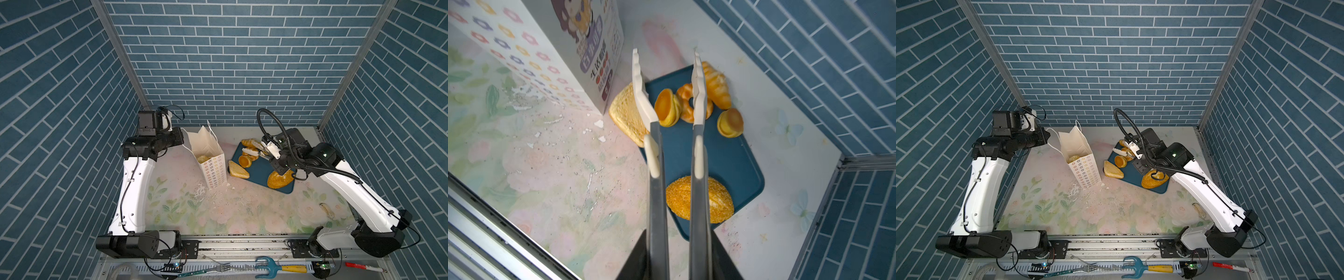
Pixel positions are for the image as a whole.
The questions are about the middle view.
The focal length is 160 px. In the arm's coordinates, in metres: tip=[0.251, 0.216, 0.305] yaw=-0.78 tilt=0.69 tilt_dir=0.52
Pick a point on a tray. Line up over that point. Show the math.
Tray: pixel (734, 164)
Where the gripper would land: (647, 193)
Error right in the picture ≈ 0.233 m
Error up in the picture ≈ 0.069 m
Picture right, in the arm's axes = (cos(yaw), sin(yaw)) = (cos(-0.78), sin(-0.78)) = (0.711, -0.703)
Picture up, in the arm's axes = (-sin(yaw), cos(yaw)) = (0.703, 0.711)
Move = error right × picture right + error up × picture up = 0.233 × (0.711, -0.703) + 0.069 × (0.703, 0.711) = (0.214, -0.115) m
New position = tip + move = (0.251, 0.216) + (0.214, -0.115) = (0.465, 0.101) m
Length of the move = √(0.214² + (-0.115)²) = 0.243 m
Already lined up (within 0.02 m)? 0.243 ≥ 0.02, so no
